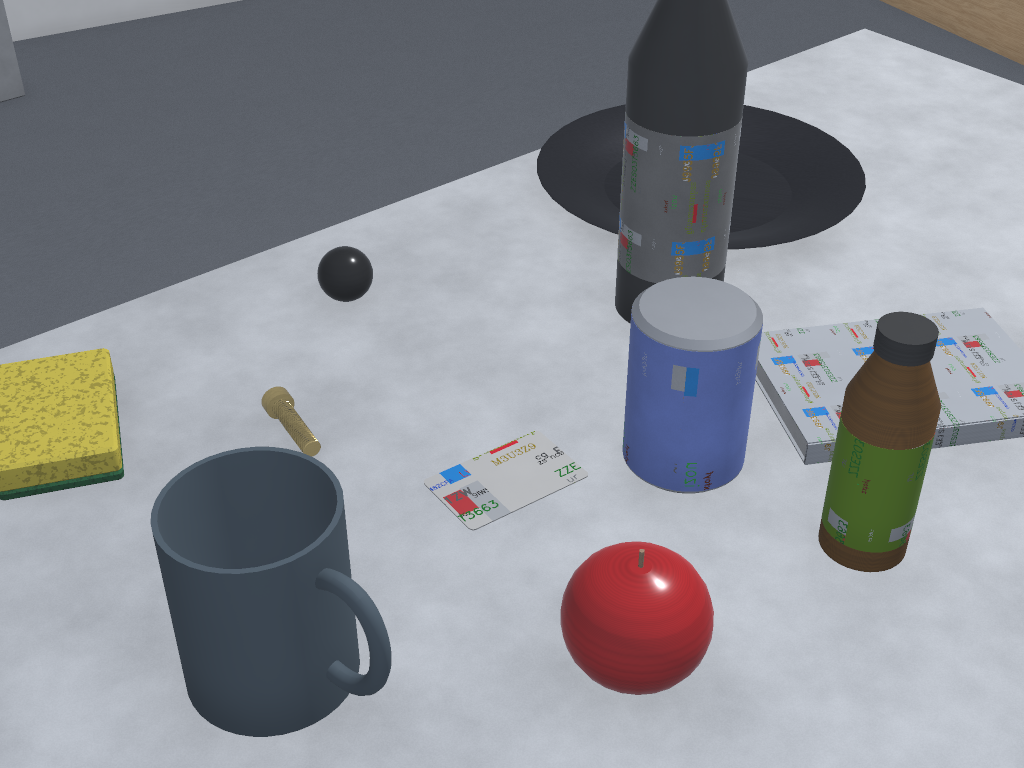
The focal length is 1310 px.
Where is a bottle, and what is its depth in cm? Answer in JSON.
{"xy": [882, 447], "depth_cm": 67.1}
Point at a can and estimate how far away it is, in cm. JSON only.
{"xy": [690, 383], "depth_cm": 72.3}
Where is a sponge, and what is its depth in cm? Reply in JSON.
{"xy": [58, 424], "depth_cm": 78.8}
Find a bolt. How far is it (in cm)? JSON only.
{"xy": [290, 419], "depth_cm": 81.0}
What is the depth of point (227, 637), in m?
0.591
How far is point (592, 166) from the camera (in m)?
1.100
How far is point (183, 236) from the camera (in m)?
2.582
